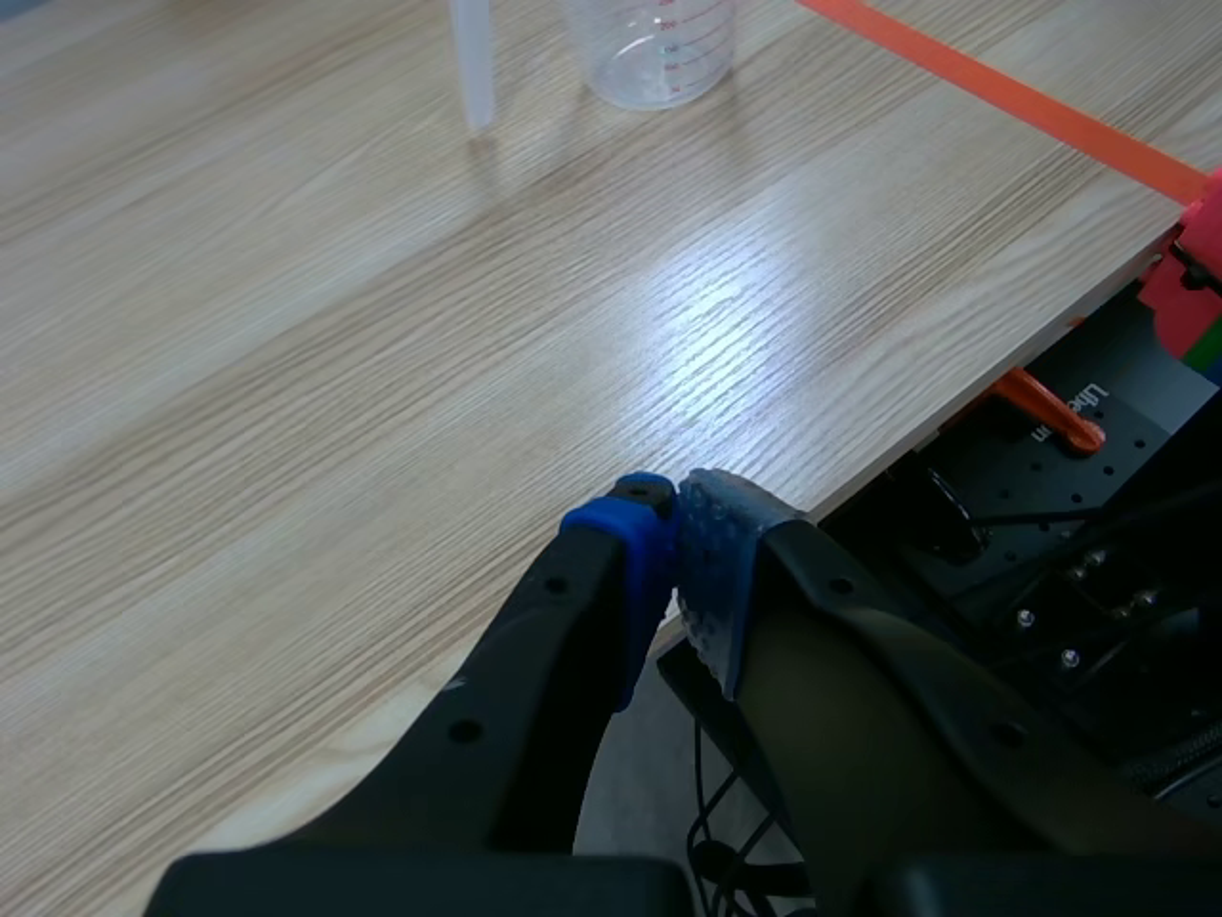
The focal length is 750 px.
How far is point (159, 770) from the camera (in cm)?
23.4
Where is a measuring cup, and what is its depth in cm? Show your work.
Pixel: (646, 52)
Edges: (575, 54), (732, 54)
Apparent size = 732 − 575 = 157 px
Physical size ≈ 7.3 cm
Depth = focal length × physical size / apparent size = 750 × 7.3 / 157 = 34.9 cm
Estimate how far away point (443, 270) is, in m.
0.325
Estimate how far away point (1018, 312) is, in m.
0.276
